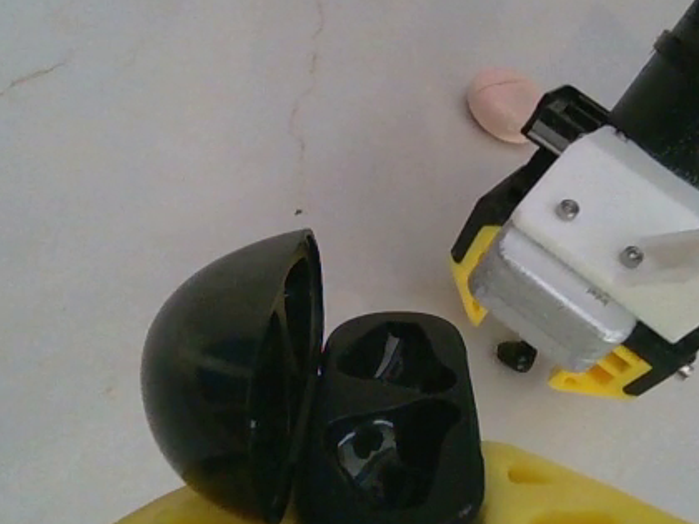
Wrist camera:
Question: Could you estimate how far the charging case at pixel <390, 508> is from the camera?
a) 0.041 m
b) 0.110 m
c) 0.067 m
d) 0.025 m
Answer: c

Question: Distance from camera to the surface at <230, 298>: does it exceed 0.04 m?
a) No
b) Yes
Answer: b

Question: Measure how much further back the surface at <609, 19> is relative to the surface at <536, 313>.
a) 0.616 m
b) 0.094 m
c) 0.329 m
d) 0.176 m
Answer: c

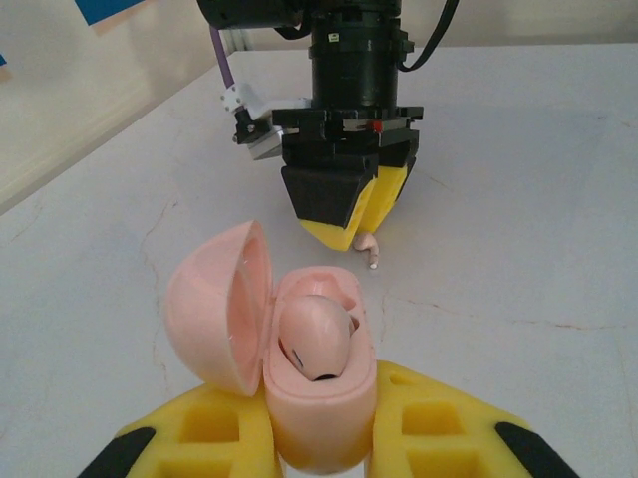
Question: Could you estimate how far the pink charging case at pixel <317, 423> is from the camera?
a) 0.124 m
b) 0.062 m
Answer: b

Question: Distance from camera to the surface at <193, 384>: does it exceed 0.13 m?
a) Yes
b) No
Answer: a

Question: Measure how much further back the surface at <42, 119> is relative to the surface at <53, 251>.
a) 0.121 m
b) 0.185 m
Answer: a

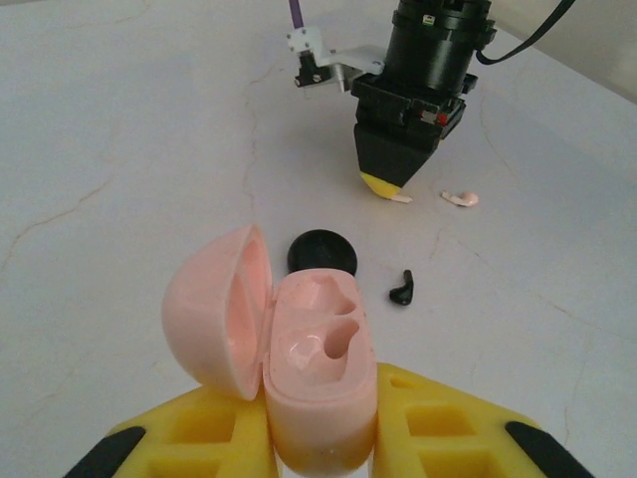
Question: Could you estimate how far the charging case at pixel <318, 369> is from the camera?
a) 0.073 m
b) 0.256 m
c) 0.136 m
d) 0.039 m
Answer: a

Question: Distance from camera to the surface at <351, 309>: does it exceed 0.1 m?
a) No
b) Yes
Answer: a

